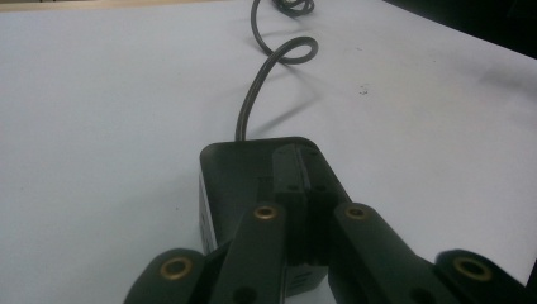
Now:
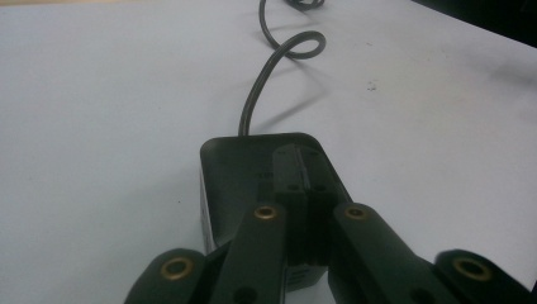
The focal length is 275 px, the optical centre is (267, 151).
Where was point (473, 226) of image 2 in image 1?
[468, 225]
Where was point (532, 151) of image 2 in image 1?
[520, 151]
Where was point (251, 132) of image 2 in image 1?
[247, 137]
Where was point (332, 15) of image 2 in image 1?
[322, 22]
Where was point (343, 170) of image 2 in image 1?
[340, 173]
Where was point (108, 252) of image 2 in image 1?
[105, 262]
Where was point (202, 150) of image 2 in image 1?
[201, 155]
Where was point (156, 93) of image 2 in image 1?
[150, 99]
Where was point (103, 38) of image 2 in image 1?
[94, 46]
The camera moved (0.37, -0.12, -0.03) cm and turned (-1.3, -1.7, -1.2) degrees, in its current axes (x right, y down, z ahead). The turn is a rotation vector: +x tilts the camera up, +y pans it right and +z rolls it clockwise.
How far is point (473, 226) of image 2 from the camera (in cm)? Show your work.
Match in image 1: (468, 225)
Lens distortion: small
Without the rotation = (468, 225) rotated by (1.3, 1.7, 1.2) degrees = (478, 224)
Shift in x = 478 − 473 = 5 px, too small to triangulate
Estimated depth ≈ 19.1 cm
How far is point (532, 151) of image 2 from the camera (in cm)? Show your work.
Match in image 1: (520, 151)
Lens distortion: small
Without the rotation = (520, 151) rotated by (1.3, 1.7, 1.2) degrees = (536, 150)
Shift in x = 536 − 532 = 4 px, too small to triangulate
Estimated depth ≈ 27.0 cm
